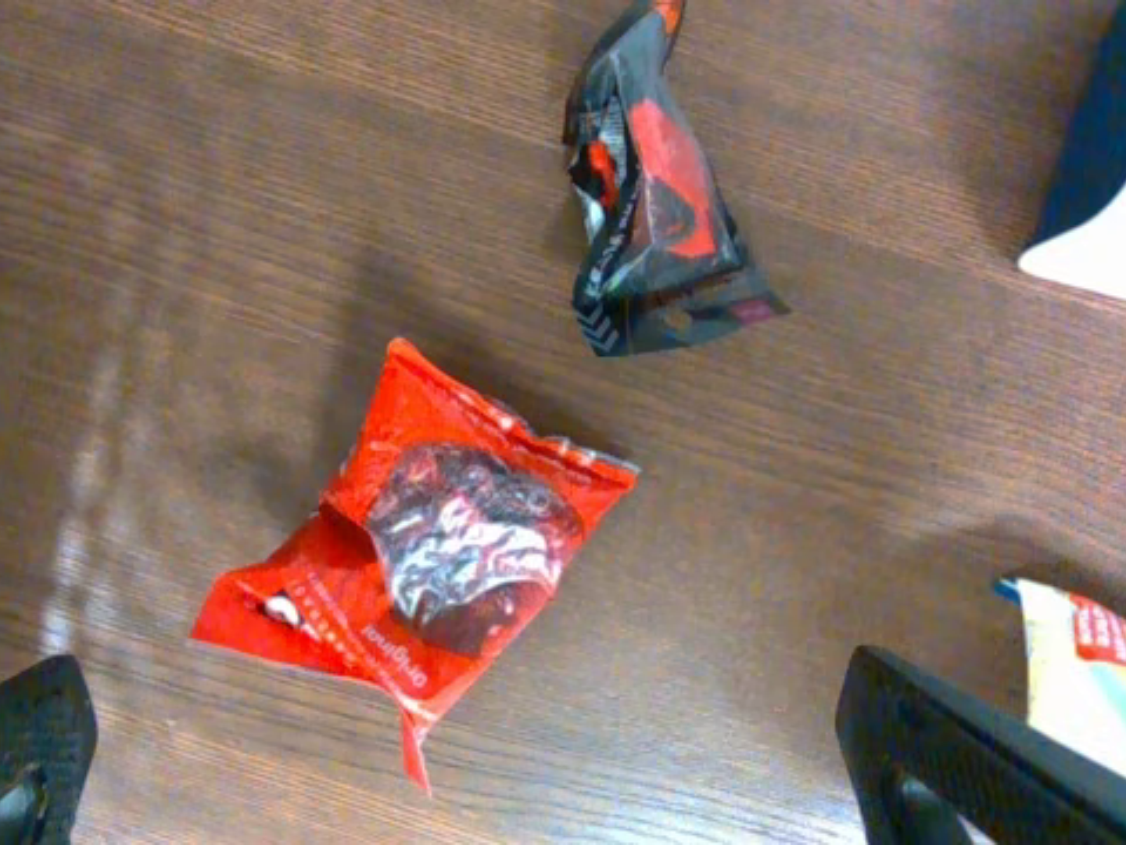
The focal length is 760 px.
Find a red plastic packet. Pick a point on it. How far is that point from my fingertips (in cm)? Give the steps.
Where the fingertips would meet: pixel (462, 693), depth ~ 9.5 cm
Red plastic packet: pixel (409, 578), depth ~ 28.3 cm
Ahead = object depth - fingertip depth = 28.3 - 9.5 = 18.8 cm
Right of the fingertips ~ -2.2 cm
Down from the fingertips ~ 2.4 cm
Total distance = sqrt(ahead**2 + right**2 + down**2) = sqrt(18.8**2 + (-2.2)**2 + 2.4**2) = 19.1 cm
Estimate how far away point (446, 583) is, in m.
0.286
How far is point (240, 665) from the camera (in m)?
0.326
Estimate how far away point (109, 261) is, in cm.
31.4
